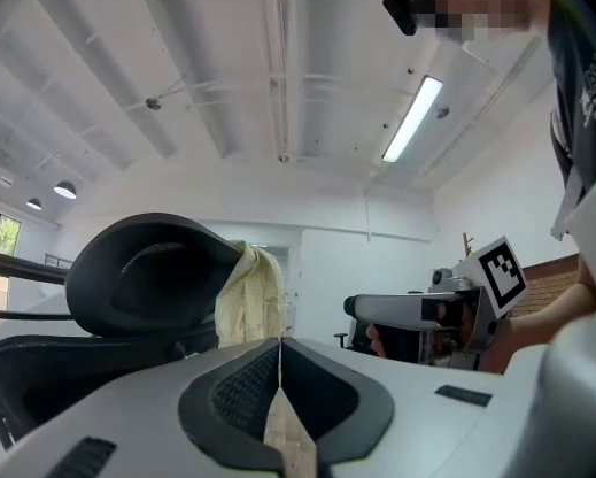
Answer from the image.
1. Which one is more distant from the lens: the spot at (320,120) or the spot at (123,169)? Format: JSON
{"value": "spot at (123,169)"}
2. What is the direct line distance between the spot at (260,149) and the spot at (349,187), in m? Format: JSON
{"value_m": 1.77}
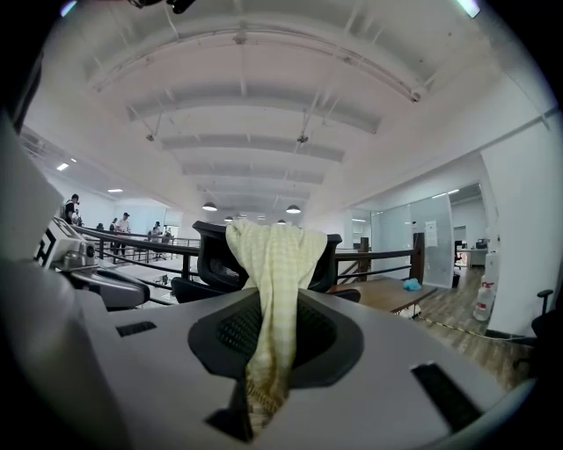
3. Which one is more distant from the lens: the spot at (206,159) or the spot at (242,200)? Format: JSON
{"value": "spot at (242,200)"}
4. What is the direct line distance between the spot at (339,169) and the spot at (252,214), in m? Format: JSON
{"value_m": 4.31}
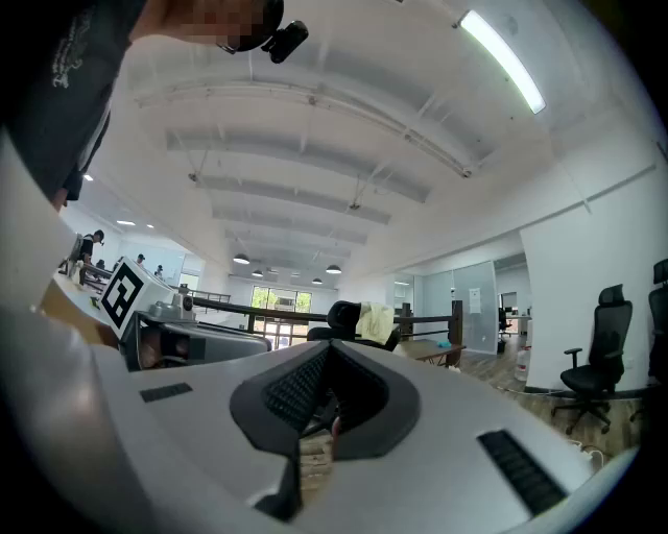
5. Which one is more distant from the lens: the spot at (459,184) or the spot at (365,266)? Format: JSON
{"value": "spot at (365,266)"}
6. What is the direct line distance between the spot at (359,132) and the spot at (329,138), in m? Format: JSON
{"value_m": 0.51}
